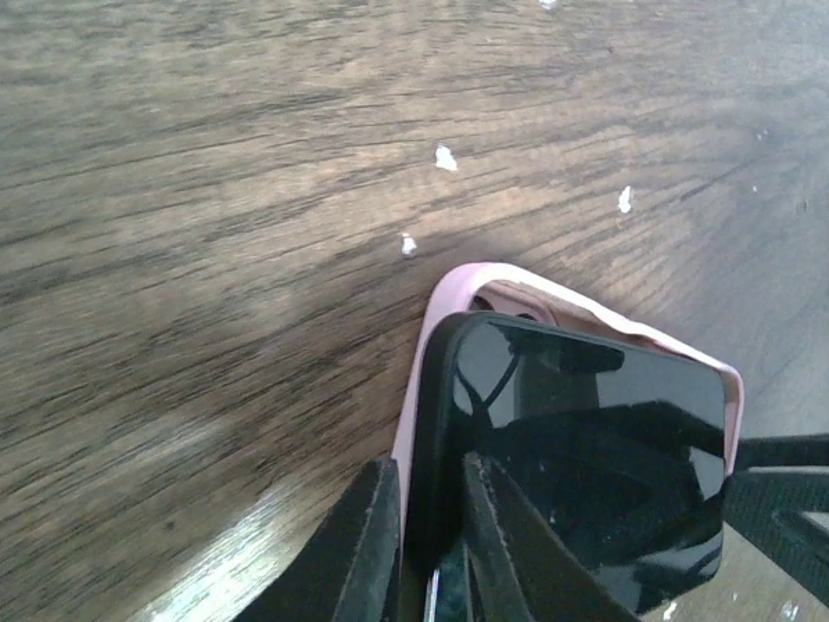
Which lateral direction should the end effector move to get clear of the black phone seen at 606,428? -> Left
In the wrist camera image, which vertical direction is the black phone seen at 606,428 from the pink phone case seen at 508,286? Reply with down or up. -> Down
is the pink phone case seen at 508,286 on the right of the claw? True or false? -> True
